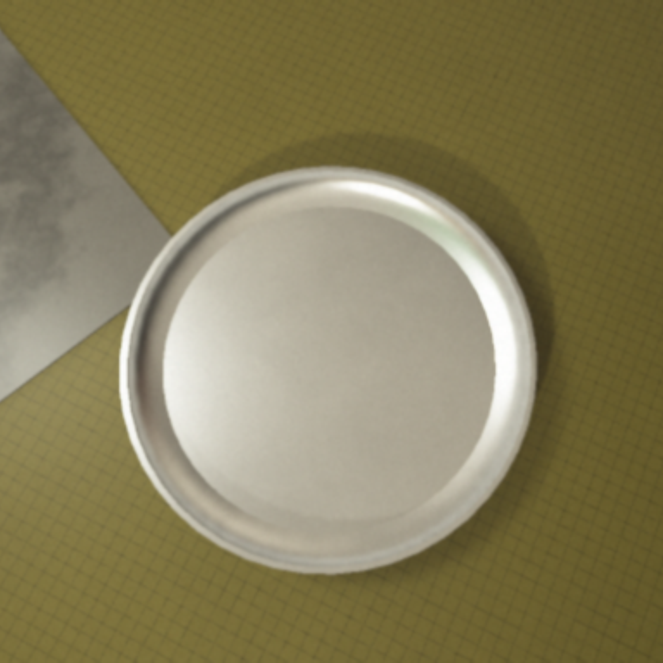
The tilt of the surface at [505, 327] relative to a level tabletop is 31 degrees.
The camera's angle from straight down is 15 degrees.
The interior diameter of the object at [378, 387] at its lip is 221 mm.
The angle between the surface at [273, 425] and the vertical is 90 degrees.
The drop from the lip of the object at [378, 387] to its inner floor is 16 mm.
